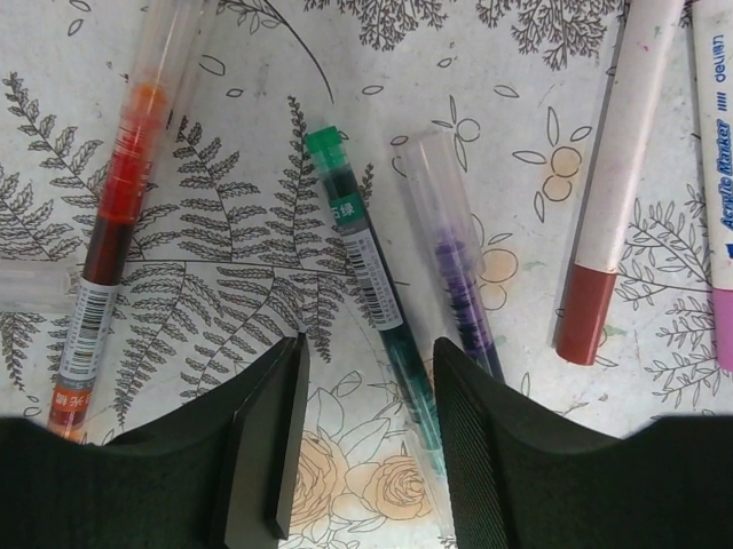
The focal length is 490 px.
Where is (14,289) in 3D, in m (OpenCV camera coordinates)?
(-0.094, 0.004, 0.131)

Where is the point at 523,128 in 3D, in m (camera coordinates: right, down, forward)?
(0.046, -0.042, 0.142)

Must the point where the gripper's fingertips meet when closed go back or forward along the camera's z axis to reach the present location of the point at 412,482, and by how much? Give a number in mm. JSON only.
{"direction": "forward", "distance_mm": 19}

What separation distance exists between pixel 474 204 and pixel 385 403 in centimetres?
6.9

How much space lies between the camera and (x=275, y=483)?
3.81 inches

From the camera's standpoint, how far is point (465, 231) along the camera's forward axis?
0.143 meters

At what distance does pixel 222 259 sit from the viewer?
144 mm

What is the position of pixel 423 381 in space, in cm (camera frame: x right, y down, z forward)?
(1.7, 3.2, 14.9)

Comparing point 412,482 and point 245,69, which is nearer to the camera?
point 245,69

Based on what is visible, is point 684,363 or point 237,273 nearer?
point 237,273

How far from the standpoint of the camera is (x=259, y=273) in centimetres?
14.6

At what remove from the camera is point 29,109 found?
0.130m

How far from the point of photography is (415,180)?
141 millimetres

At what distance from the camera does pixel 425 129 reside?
14.0 cm

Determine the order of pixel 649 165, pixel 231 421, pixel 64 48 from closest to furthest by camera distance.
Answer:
pixel 231 421, pixel 64 48, pixel 649 165

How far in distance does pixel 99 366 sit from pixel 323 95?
0.341 ft

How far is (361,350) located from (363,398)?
0.055 feet

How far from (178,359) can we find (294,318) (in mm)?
38

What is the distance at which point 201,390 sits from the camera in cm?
15.3

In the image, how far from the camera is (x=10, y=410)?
149mm

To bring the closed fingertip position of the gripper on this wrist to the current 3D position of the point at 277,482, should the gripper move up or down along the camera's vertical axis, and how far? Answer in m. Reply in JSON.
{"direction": "down", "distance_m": 0.021}

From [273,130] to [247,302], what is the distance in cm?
5.0

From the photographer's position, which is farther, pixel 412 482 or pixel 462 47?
pixel 412 482

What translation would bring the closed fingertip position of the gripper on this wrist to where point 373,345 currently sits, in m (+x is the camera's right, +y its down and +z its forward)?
(0.002, 0.002, 0.005)

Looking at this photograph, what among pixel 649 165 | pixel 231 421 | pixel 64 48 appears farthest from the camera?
pixel 649 165

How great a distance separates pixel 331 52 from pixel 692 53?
10.5 centimetres

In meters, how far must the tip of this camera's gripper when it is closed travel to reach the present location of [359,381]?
0.016
